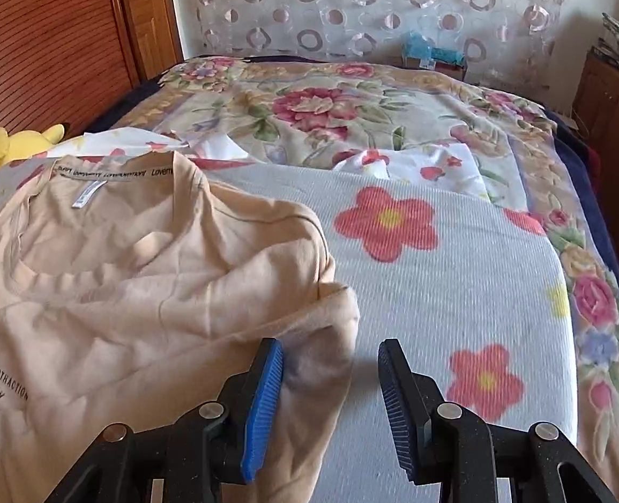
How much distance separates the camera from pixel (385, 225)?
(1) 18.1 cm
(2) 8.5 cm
(1) 18.1 cm
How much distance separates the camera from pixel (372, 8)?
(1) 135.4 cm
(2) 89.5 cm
(1) 135.4 cm
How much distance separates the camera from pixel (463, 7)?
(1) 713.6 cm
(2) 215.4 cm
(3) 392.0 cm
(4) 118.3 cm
(4) 118.3 cm
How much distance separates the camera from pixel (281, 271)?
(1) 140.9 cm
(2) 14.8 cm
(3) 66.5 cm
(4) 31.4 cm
(2) 14.8 cm
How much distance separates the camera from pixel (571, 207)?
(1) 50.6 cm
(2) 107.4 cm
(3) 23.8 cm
(1) 50.6 cm
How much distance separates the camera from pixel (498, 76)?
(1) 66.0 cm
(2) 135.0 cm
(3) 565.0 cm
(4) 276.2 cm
(2) 135.0 cm
